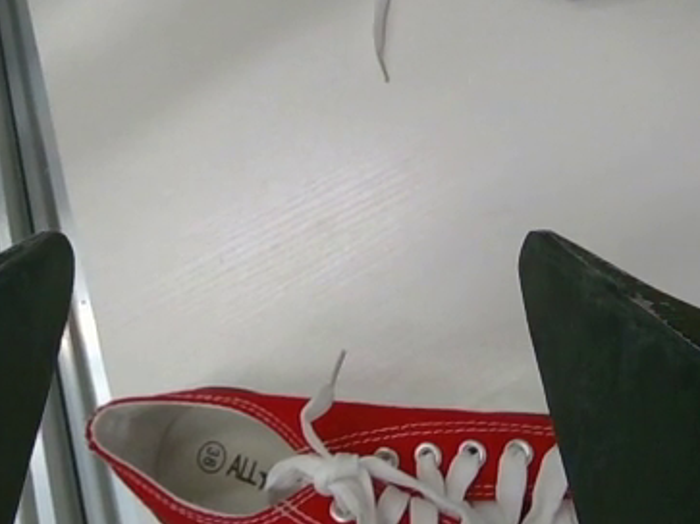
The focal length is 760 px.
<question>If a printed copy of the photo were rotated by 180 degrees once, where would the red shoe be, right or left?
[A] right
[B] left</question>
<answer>A</answer>
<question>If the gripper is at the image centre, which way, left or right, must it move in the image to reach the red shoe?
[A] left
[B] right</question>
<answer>A</answer>
